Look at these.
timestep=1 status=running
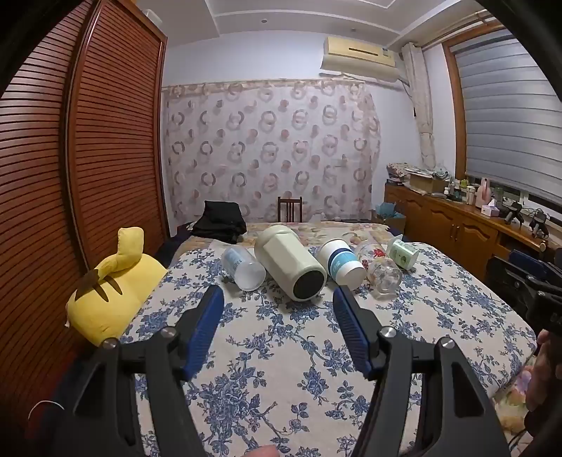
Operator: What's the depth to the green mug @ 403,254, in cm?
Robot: roughly 39.0 centimetres
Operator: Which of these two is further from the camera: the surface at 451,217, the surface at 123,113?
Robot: the surface at 451,217
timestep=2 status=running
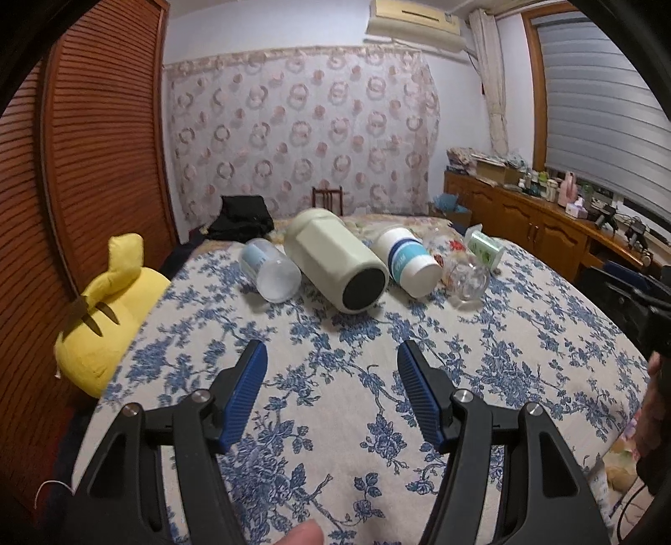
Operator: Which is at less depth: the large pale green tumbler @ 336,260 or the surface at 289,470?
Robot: the surface at 289,470
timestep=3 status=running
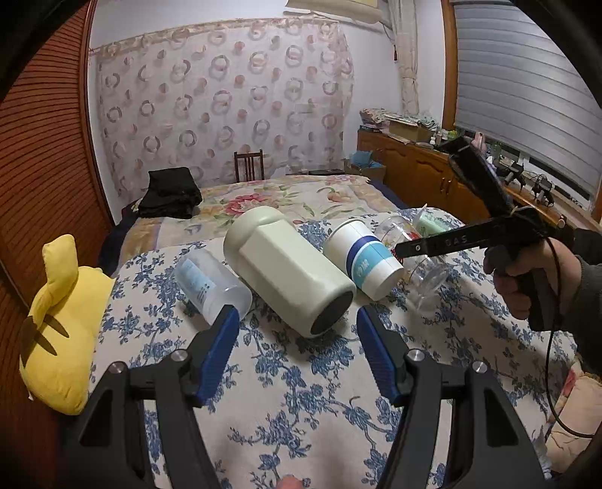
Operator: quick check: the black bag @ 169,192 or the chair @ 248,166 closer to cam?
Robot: the black bag
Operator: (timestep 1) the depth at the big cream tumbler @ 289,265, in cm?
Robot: roughly 31.4 centimetres
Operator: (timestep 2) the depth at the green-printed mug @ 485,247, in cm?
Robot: roughly 34.8 centimetres
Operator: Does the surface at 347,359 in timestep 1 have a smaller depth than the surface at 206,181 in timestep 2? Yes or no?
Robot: yes
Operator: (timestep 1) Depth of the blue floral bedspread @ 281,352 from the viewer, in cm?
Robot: roughly 23.1 centimetres
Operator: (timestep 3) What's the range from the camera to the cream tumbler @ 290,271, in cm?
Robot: roughly 19.7 centimetres
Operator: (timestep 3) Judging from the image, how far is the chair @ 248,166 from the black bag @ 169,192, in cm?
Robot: roughly 104.1 centimetres
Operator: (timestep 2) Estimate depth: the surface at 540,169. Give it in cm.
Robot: roughly 133.7 centimetres
